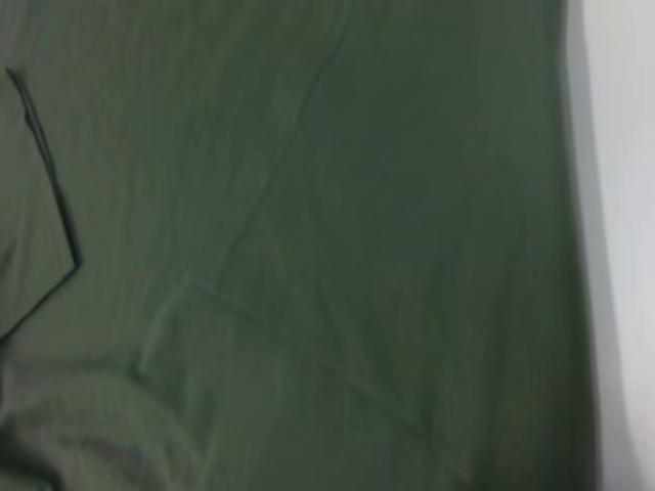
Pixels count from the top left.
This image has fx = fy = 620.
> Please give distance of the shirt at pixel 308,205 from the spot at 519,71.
0.101 meters
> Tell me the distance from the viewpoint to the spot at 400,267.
0.236 meters
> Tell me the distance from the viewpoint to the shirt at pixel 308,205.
0.269 meters
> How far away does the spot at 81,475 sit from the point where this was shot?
0.339 meters
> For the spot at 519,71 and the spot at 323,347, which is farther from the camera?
the spot at 323,347
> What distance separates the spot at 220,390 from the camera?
0.284 meters
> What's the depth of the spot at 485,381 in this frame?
0.210 meters
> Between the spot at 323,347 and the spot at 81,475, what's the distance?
0.179 meters
